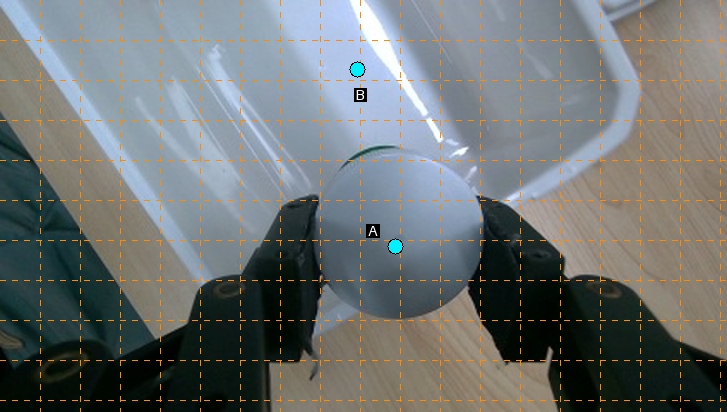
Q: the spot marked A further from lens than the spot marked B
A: nope
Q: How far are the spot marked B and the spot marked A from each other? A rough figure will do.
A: around 20 cm
